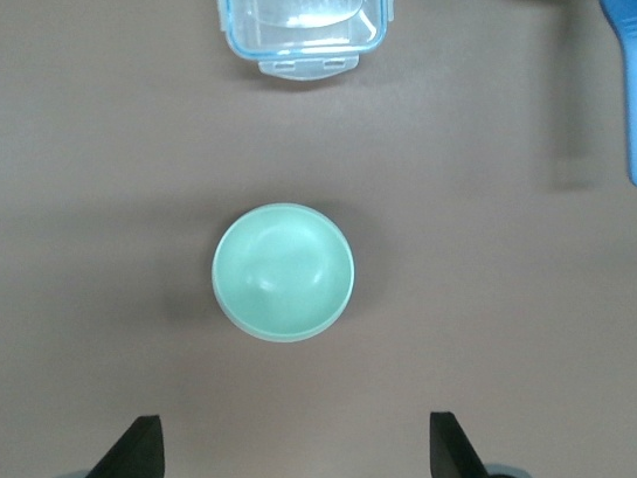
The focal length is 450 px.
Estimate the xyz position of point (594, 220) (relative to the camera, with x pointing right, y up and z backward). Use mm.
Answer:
(294, 20, -474)

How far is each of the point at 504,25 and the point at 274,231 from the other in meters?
0.30

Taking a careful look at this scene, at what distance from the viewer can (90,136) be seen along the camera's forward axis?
0.45 metres

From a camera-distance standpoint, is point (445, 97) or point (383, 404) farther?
point (383, 404)

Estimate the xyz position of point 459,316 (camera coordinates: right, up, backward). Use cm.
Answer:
(15.7, -8.6, -49.5)

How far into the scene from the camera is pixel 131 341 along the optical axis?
19.43 inches

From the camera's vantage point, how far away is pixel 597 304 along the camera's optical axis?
19.43 inches

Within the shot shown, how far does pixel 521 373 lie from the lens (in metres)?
0.51

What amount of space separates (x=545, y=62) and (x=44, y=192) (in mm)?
513

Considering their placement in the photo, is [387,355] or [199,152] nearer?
[199,152]

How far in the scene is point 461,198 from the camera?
46.9 cm

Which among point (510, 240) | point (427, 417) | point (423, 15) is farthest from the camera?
point (427, 417)

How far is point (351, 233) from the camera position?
47.6 centimetres

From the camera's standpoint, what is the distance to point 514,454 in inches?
20.70

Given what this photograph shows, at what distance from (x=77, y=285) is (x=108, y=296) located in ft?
0.11

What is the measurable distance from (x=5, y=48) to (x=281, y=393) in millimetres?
440

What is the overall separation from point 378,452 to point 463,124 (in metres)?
0.38

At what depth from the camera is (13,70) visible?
17.13 inches

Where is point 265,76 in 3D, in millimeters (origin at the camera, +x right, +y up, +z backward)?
(-50, 156, -441)

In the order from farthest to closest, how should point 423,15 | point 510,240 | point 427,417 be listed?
point 427,417 → point 510,240 → point 423,15

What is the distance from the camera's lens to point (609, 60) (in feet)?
1.45

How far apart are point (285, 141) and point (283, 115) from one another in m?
0.03
